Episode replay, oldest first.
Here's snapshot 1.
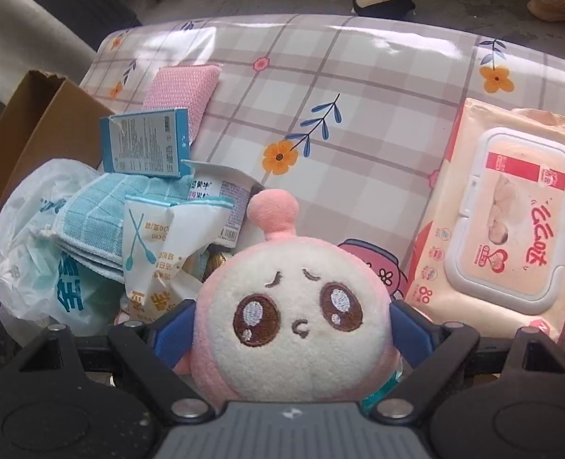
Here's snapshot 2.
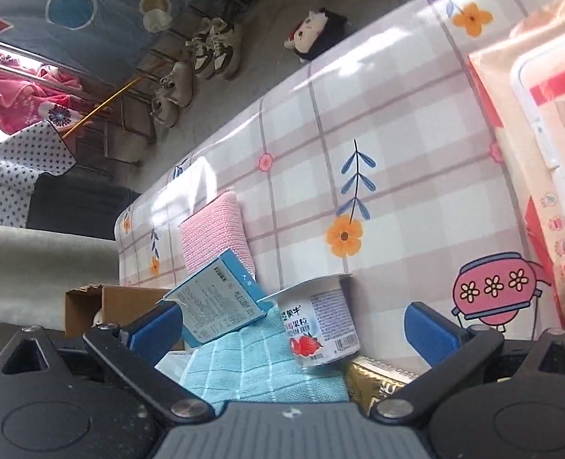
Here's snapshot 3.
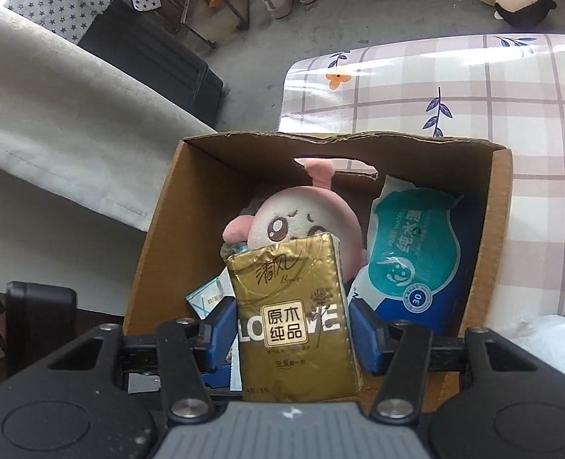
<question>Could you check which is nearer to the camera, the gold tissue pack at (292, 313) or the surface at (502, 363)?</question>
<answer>The surface at (502, 363)</answer>
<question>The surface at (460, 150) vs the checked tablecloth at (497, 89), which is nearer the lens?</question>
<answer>The surface at (460, 150)</answer>
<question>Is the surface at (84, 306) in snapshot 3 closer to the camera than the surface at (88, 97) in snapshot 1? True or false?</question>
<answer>False</answer>
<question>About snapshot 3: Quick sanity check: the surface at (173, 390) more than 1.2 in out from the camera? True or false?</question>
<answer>True</answer>
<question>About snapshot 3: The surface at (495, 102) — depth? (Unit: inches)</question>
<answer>10.8 in</answer>
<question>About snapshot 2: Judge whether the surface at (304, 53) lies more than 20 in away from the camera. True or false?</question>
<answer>True</answer>
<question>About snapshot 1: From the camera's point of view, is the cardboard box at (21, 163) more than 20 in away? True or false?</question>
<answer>False</answer>
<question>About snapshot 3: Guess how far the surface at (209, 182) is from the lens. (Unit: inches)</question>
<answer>13.5 in</answer>
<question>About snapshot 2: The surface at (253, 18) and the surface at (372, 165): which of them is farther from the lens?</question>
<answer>The surface at (253, 18)</answer>
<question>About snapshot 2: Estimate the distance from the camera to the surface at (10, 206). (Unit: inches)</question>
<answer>38.3 in</answer>
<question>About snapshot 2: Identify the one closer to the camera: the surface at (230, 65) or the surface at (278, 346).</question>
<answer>The surface at (278, 346)</answer>
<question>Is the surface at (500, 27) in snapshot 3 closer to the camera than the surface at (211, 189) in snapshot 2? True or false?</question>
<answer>False</answer>
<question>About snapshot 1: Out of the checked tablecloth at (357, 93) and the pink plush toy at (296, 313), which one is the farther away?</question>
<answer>The checked tablecloth</answer>
